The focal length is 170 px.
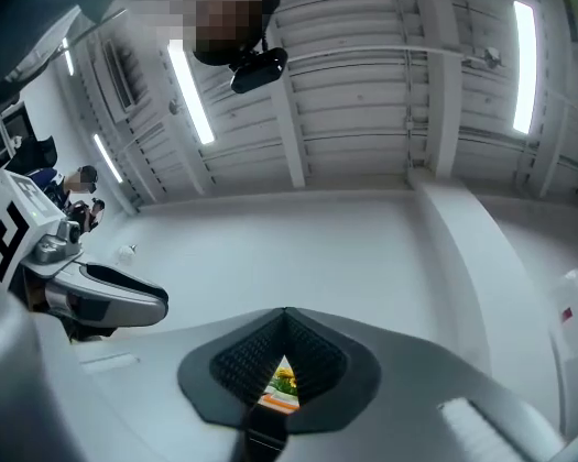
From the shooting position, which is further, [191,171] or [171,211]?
[171,211]

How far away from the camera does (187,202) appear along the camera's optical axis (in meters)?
2.77

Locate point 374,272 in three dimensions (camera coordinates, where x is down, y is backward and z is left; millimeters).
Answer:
(308, -1142, -637)

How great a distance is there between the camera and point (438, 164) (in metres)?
1.34

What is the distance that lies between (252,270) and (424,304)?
4.414 feet

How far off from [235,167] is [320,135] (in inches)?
54.86

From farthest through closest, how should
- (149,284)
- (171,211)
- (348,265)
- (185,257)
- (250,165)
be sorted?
(171,211) > (250,165) > (185,257) > (348,265) > (149,284)

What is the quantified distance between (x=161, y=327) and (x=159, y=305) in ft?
5.59

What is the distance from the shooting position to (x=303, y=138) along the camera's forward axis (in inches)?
75.34

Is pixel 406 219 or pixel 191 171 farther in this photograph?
pixel 191 171

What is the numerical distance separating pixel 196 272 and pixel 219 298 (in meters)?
0.48

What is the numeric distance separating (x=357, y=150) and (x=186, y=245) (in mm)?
2450

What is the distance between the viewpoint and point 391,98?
1.32 meters

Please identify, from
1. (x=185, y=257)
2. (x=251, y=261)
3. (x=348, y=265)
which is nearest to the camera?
(x=348, y=265)

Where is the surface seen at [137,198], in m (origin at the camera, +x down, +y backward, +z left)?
(-0.824, -3.364, 3.916)

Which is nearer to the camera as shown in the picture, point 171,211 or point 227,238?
point 227,238

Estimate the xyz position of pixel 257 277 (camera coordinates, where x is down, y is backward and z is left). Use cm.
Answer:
(40.3, -138.9, 27.4)

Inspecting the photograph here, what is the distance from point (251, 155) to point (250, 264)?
1.59 meters

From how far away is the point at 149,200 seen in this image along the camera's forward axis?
3.42 meters

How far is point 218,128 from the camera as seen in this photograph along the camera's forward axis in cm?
205.9

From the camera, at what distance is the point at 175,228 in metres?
2.32

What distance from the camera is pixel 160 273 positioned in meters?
1.67

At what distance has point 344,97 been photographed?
57.80 inches
